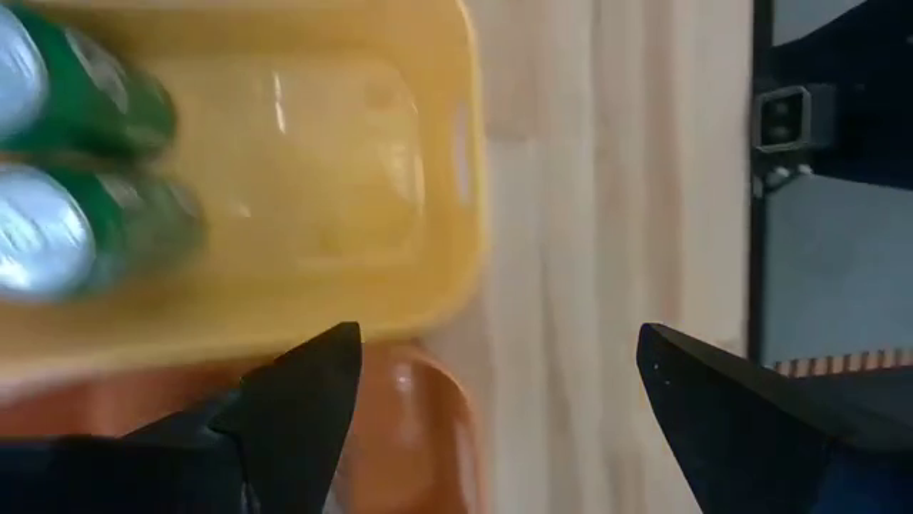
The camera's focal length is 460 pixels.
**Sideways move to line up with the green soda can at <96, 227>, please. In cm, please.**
left 17.5cm

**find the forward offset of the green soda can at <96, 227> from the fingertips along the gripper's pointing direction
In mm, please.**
approximately 102mm

